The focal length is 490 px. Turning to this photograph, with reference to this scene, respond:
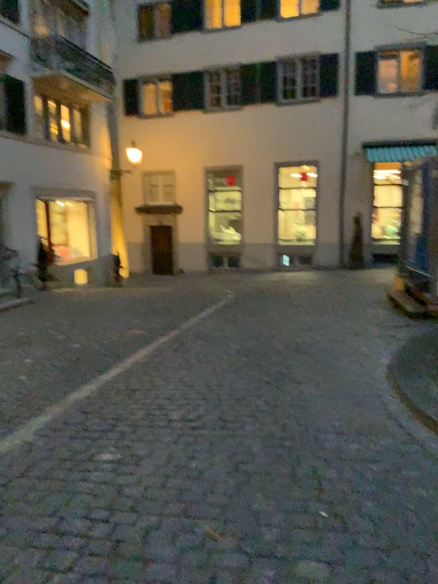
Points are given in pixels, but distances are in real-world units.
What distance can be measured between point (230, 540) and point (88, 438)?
1.49 meters

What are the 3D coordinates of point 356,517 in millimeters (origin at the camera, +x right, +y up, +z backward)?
(658, -1110, -2322)

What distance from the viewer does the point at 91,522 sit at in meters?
2.33

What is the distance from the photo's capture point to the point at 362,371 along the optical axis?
178 inches

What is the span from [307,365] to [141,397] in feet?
5.57

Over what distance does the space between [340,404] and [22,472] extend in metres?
2.30

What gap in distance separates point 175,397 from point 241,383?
0.65 m

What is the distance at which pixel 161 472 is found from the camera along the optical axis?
9.20 ft

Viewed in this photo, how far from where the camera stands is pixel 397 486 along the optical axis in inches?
102

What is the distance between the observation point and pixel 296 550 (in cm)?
210

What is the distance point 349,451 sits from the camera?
9.85 ft

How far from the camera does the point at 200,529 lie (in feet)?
7.38

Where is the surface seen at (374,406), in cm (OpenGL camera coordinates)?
(119, -92, -370)

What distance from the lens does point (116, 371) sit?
492 centimetres

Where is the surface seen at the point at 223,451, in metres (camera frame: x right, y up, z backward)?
(0.03, -1.04, -3.05)

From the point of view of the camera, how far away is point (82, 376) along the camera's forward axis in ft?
15.8

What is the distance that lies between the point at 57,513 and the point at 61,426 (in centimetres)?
118
